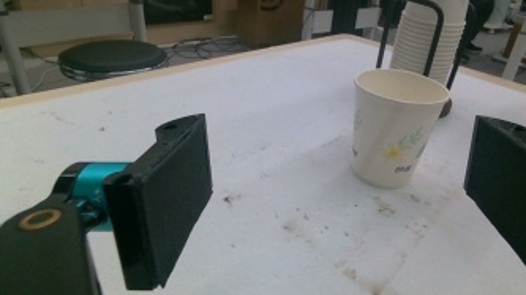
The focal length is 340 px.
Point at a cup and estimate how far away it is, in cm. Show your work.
Location: (386, 156)
Edges: (397, 187), (402, 72)
Size in the image = √((402 − 397)² + (187 − 72)²) = 115 px
Real size ≈ 9.8 cm
Depth = focal length × real size / size in the image = 340 × 9.8 / 115 = 29.0 cm
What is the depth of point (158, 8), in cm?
251.9
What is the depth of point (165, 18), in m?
2.584
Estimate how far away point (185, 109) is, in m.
0.367
